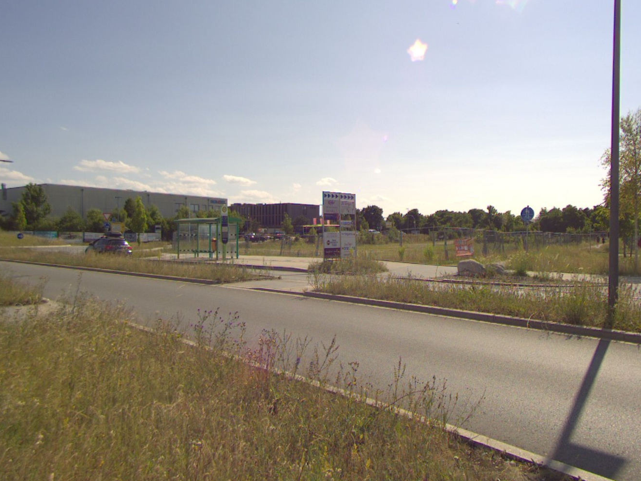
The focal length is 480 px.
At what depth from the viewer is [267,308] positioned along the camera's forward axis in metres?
9.72

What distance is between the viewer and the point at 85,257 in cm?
2292

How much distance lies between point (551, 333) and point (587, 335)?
1.54ft

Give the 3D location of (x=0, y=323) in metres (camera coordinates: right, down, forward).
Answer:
(-4.50, 1.13, 6.79)

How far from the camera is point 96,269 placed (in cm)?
2000

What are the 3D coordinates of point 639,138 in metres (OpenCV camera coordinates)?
(13.70, -4.22, 20.18)

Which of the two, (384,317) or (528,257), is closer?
(384,317)

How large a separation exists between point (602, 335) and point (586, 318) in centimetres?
63

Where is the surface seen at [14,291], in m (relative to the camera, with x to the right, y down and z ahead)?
(-7.17, 1.14, 11.30)

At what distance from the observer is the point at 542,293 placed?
8345 millimetres

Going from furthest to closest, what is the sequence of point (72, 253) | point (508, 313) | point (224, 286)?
point (72, 253) > point (224, 286) > point (508, 313)

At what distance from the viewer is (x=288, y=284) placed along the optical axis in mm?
12655

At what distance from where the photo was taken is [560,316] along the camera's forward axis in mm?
7686

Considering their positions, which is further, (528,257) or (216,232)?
(216,232)

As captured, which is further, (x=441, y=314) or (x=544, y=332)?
(x=441, y=314)

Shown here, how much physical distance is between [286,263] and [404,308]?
1350cm

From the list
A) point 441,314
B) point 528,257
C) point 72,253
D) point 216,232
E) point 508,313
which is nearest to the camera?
point 508,313

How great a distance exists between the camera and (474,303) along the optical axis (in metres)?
9.04

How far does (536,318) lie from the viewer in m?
7.67

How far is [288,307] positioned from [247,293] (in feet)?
8.03

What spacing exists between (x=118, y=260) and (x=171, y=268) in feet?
16.0

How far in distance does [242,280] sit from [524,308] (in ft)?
28.4

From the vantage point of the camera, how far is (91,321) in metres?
6.90
